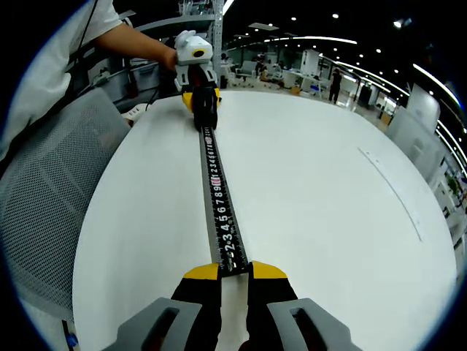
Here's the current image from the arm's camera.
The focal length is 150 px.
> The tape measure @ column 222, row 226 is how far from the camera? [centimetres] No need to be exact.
Somewhere near 14 cm.
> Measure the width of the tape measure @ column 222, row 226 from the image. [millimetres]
I'd say 27 mm.
